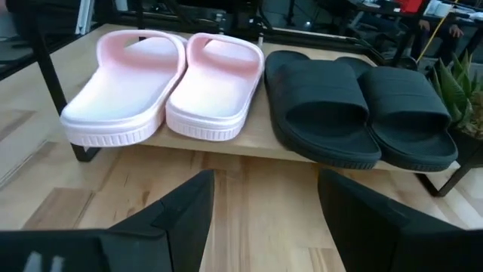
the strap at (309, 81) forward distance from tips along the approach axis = 15.8 centimetres
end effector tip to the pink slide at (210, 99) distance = 16.3 centimetres
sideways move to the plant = 24.0 centimetres right
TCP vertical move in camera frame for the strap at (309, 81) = up
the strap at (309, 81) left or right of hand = right
